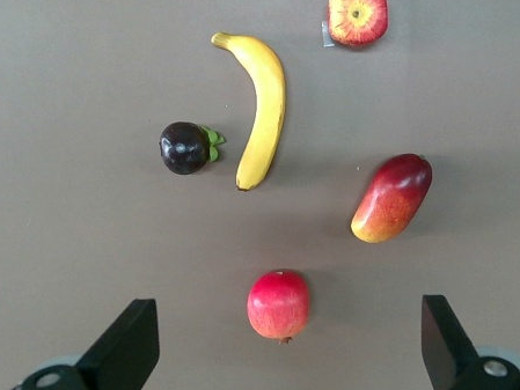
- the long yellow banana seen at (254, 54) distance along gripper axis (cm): 36.5
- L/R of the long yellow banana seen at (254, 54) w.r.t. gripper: left
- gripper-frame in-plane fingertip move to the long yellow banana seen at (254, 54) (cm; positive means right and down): -6.7, -12.6
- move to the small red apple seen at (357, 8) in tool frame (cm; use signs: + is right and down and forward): +4.8, -17.1, +32.7
